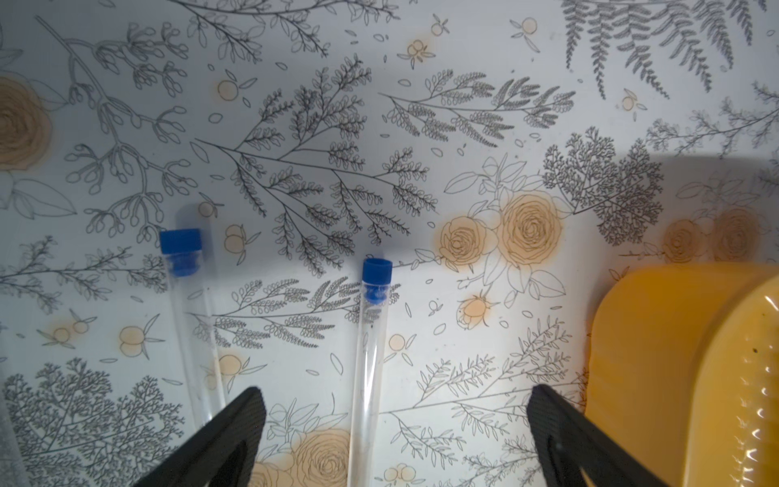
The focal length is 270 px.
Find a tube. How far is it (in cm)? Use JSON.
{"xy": [179, 242], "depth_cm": 12.3}
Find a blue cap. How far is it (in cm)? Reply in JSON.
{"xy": [377, 268], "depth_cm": 13.6}
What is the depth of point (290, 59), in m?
0.134
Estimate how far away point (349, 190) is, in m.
0.144
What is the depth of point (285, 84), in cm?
13.5
